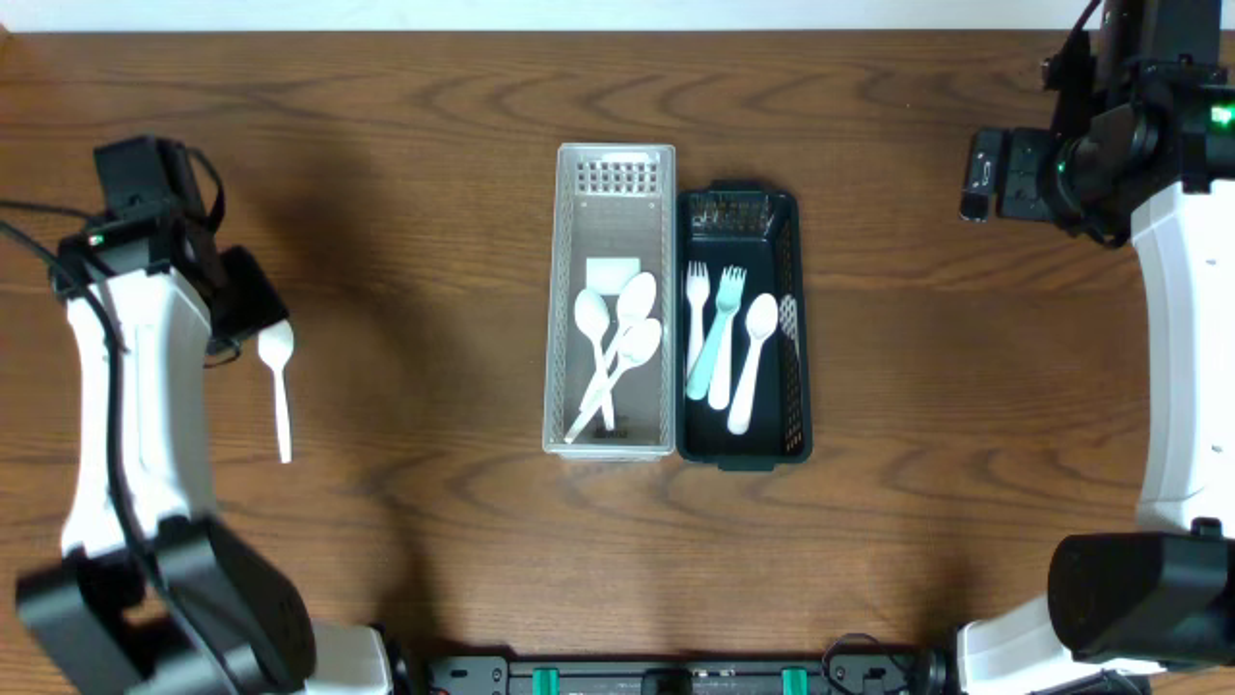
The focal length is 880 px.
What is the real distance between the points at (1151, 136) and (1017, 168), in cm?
17.3
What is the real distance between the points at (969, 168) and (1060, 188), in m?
0.075
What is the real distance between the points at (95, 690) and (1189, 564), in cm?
51.5
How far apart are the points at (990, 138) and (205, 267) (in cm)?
55.8
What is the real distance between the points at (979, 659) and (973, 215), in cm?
33.0
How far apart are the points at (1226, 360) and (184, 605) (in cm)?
51.1
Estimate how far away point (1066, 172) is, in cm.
58.6
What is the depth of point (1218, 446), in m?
0.417
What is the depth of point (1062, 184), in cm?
59.4
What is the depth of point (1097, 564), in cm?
46.2
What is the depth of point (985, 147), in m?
0.655
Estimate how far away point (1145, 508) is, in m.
0.448
